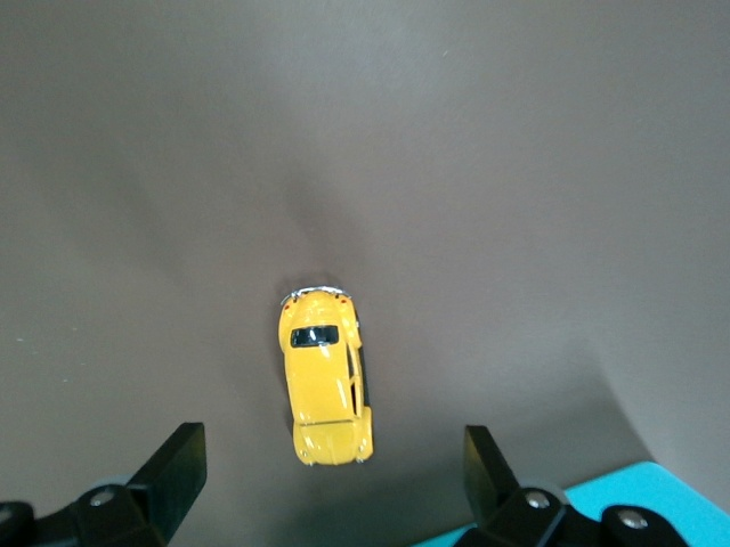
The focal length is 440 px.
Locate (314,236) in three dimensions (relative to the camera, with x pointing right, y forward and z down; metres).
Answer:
(-0.031, 0.260, -0.023)

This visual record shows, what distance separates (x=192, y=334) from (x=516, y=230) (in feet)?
0.67

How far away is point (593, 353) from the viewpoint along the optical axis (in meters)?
0.27

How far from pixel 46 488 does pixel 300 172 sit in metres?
0.26

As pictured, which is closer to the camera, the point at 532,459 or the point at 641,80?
the point at 641,80

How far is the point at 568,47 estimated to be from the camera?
9.56 inches

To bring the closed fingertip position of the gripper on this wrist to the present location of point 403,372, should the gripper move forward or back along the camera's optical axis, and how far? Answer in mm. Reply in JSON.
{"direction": "forward", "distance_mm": 107}

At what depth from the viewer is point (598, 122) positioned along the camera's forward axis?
248 mm

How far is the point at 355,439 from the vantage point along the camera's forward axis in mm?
254

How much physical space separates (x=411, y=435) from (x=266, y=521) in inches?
4.39

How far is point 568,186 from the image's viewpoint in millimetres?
253

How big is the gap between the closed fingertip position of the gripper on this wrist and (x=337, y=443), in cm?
9.7

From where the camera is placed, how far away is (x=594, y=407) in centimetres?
27.1

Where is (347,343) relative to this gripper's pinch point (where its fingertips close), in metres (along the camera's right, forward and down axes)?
(0.000, 0.079, -0.022)

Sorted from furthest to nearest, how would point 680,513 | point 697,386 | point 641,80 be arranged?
point 697,386
point 641,80
point 680,513

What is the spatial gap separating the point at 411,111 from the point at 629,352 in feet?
0.64

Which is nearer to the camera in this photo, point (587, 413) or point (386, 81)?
point (386, 81)

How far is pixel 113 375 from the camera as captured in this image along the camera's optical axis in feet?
0.90

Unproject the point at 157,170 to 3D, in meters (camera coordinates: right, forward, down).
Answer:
(-0.122, 0.256, -0.061)

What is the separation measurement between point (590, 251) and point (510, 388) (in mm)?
95

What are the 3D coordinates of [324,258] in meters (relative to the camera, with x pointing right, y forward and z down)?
(-0.026, 0.262, -0.010)

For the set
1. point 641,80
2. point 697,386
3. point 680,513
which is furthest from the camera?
point 697,386

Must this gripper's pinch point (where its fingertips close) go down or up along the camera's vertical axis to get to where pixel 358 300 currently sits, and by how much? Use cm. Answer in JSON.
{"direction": "up", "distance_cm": 4.5}

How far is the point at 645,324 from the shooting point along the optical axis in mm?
264

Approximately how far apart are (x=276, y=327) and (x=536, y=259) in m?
0.16

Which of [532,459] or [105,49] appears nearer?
[105,49]

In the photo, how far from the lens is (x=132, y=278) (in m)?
0.27
